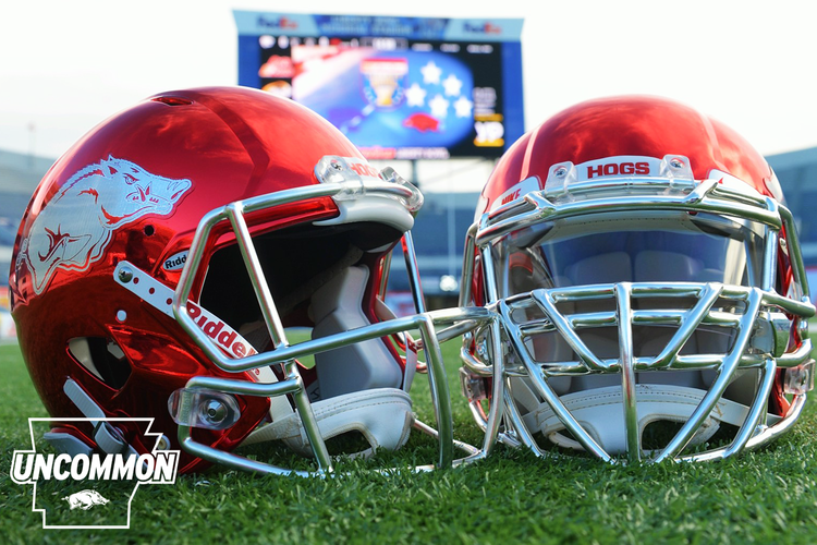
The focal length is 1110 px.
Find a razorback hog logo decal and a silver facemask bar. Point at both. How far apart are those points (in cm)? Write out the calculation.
Razorback hog logo decal: at (93, 215), depth ≈ 74.0 cm
Silver facemask bar: at (312, 346), depth ≈ 66.8 cm
Gap across the image ≈ 17.3 cm
Depth gap = 74.0 − 66.8 = 7.2 cm
Distance = √(gap across the image² + depth gap²) = √(17.3² + 7.2²) = 18.7 cm
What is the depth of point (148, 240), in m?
0.721
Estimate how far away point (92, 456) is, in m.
0.754
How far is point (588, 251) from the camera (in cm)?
81.9
